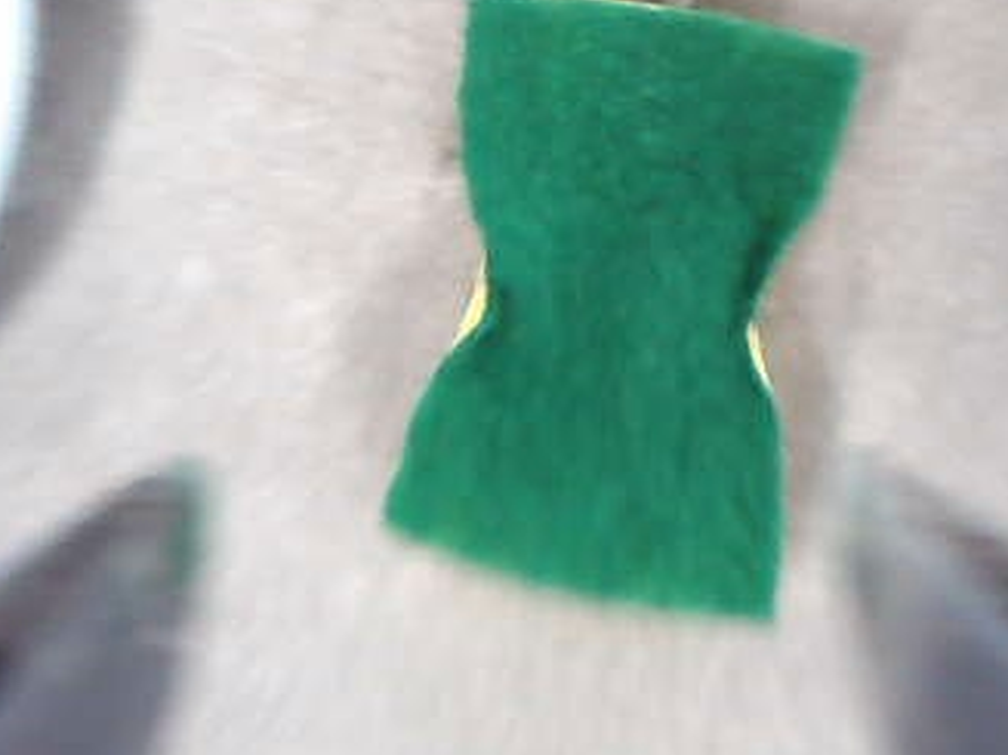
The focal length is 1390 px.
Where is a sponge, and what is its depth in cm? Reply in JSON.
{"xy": [519, 519], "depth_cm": 22.7}
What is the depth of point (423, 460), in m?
0.230
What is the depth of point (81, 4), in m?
0.273
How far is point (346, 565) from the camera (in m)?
0.262
